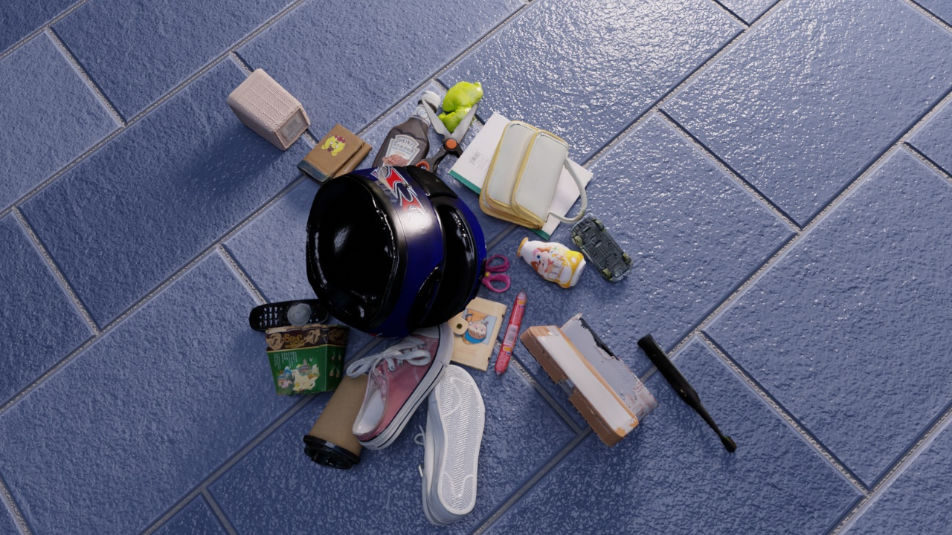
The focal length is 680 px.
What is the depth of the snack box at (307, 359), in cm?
107.9
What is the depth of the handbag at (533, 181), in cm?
115.0
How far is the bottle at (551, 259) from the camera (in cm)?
111.9
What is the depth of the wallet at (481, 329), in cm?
111.1
